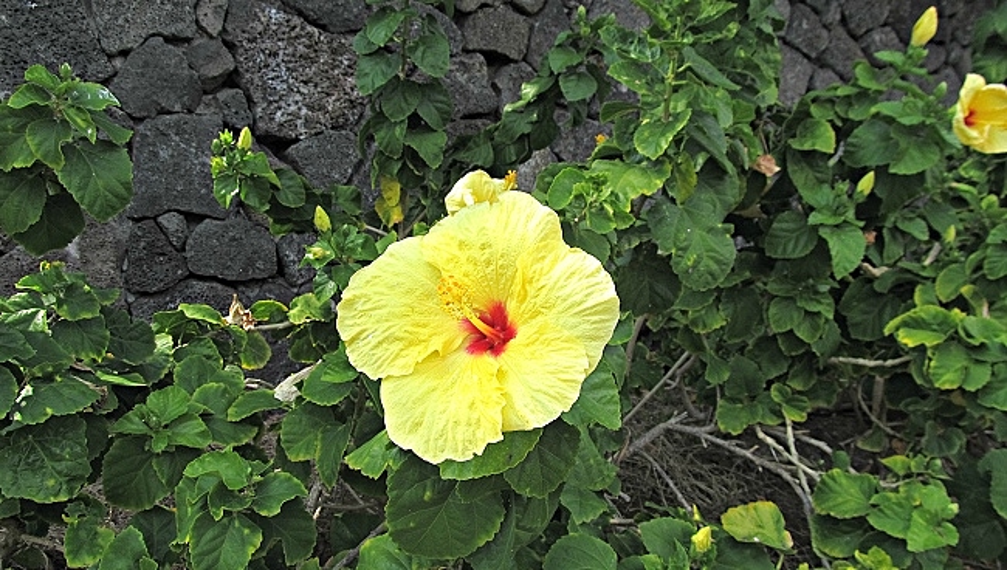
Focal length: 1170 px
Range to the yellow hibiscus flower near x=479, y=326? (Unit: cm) The yellow hibiscus flower near x=479, y=326 appears at a camera distance of 59.0cm.
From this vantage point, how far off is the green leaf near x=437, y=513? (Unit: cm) The camera is separated from the green leaf near x=437, y=513 by 63.0cm.
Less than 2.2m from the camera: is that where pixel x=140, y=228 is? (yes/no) yes
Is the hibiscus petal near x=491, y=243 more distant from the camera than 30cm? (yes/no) yes
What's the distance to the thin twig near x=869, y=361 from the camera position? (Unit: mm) The thin twig near x=869, y=361 has a depth from the camera of 1124mm.
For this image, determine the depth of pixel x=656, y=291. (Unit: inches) The distance between the lens and pixel x=656, y=291 is 37.6in.
